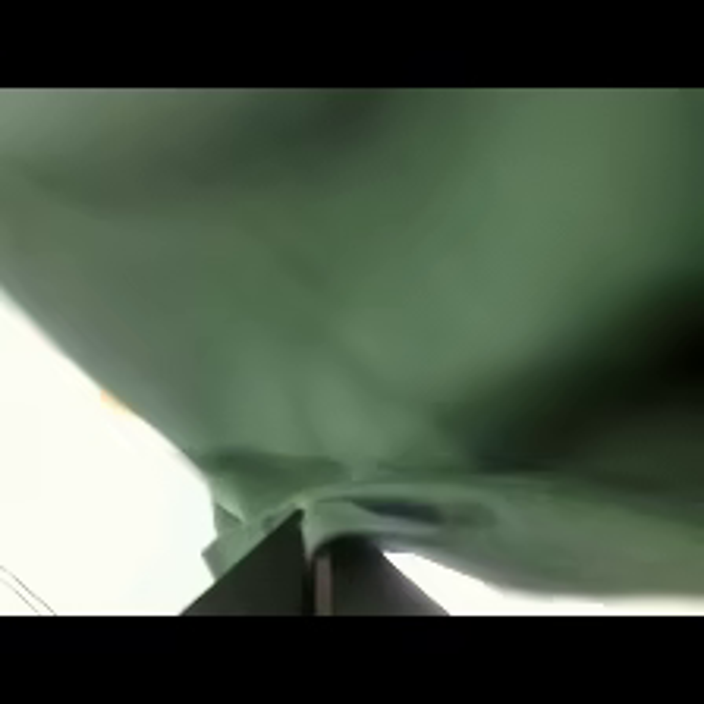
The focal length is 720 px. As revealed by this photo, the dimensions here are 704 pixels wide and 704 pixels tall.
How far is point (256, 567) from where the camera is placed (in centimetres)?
15.2

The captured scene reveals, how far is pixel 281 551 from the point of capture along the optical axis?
0.532ft
